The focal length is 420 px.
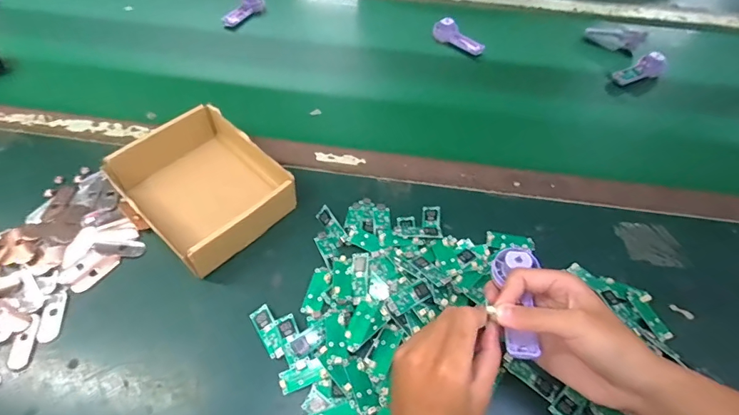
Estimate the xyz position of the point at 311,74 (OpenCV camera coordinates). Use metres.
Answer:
(-0.099, -0.227, 0.706)

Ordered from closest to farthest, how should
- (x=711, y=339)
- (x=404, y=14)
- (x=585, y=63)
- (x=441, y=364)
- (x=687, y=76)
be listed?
(x=441, y=364), (x=711, y=339), (x=585, y=63), (x=404, y=14), (x=687, y=76)

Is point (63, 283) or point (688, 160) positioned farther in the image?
point (688, 160)

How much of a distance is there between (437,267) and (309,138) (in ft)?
0.97

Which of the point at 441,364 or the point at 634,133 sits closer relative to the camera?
the point at 441,364

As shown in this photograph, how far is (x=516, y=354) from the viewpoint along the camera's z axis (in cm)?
33.6

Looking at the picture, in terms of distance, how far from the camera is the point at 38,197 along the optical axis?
0.49 metres

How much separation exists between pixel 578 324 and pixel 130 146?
0.47 m

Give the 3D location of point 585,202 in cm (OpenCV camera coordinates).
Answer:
(26.2, -0.6, 51.5)

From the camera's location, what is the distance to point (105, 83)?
0.60 m

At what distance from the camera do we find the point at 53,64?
631 millimetres

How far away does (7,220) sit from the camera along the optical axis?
46.5 cm

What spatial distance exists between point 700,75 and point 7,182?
3.833 ft

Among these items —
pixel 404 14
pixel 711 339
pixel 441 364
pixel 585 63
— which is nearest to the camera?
pixel 441 364

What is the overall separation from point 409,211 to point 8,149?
0.50 metres

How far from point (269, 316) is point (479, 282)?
210mm

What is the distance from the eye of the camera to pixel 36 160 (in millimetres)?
508

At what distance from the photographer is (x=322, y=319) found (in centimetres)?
41.0

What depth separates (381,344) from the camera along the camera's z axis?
39.8 cm

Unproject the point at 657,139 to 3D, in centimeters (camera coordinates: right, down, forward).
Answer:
(45.3, -10.8, 66.8)

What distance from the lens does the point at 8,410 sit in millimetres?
367

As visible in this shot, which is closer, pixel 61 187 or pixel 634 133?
pixel 61 187

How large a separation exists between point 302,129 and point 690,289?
50.8 centimetres
